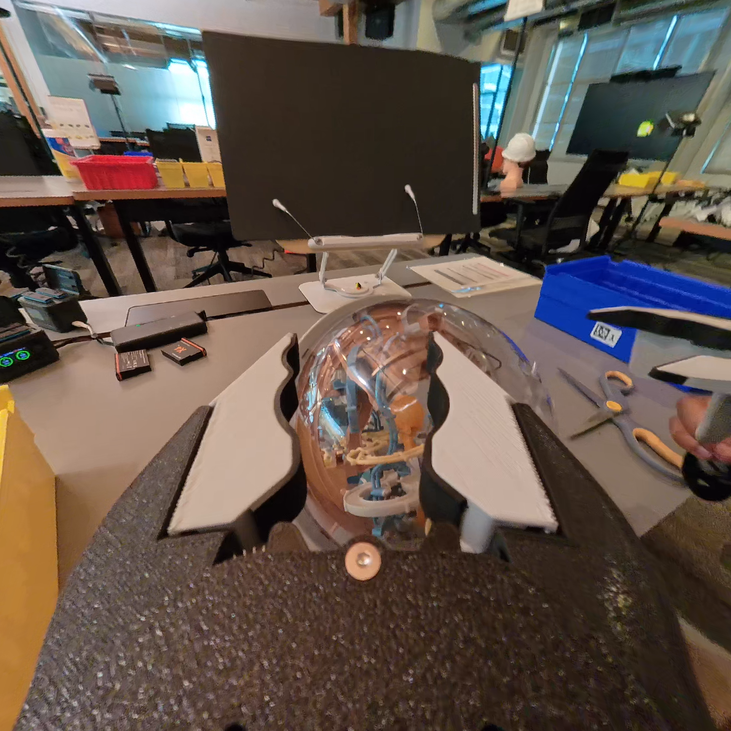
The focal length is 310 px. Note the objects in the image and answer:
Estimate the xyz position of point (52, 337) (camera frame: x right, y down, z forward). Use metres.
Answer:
(-0.511, -0.046, 0.501)

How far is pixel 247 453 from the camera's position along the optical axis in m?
0.076

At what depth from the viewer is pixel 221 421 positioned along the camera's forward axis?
85mm

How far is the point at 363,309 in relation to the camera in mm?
195

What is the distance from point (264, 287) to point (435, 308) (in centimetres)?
59.9

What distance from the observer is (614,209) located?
11.546ft

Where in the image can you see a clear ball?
(395, 395)

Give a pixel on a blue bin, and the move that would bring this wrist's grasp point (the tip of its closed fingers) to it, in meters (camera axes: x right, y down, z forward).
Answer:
(617, 296), offset (0.402, -0.095, 0.336)

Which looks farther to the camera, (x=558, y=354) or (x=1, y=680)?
(x=558, y=354)

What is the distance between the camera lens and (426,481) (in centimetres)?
7.4

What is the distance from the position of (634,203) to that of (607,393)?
6117 millimetres

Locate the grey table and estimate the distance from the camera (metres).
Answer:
(99,403), 0.388 metres

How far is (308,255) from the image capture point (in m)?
2.194

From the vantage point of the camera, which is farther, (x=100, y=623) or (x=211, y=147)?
(x=211, y=147)

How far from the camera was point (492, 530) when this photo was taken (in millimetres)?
62

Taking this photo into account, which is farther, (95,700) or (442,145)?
(442,145)

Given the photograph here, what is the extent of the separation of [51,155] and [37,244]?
26.05 inches

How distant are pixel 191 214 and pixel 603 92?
660.0cm

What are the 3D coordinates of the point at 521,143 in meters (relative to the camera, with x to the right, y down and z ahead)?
(1.272, -1.805, 2.496)

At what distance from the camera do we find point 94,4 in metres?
4.092
